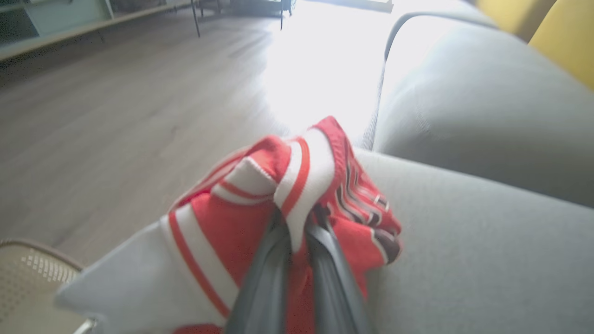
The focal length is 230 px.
Q: From where this photo was taken, how far away is the grey cushion at (463,241)?
A: 200mm
Q: Pick the nearer of point (241,34) and point (101,196).
A: Point (101,196)
Q: closer one? point (488,208) / point (330,62)
A: Point (488,208)
